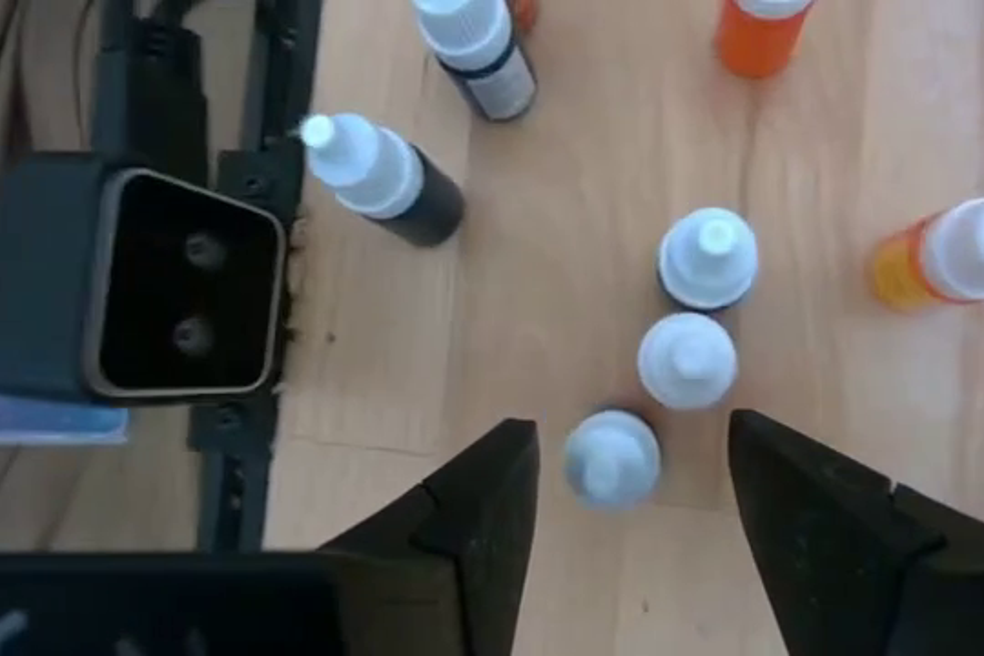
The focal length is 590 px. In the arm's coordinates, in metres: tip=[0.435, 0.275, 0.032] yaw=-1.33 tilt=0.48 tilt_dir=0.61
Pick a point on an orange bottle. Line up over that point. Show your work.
Orange bottle: pixel (977, 248)
Where the gripper would land: (635, 431)
Error right in the image ~ 0.056 m
Error up in the image ~ 0.031 m
Image right, in the arm's axes = (cos(yaw), sin(yaw)) = (cos(-1.33), sin(-1.33)) = (0.238, -0.971)
Image up, in the arm's axes = (-sin(yaw), cos(yaw)) = (0.971, 0.238)
Move = error right * image right + error up * image up = 0.056 * (0.238, -0.971) + 0.031 * (0.971, 0.238) = (0.043, -0.047) m
Goal = tip + move = (0.435, 0.275) + (0.043, -0.047) = (0.478, 0.228) m
Length of the move = sqrt(0.043**2 + (-0.047)**2) = 0.064 m
Lined up before the move (within 0.02 m)? 0.064 >= 0.02, so no
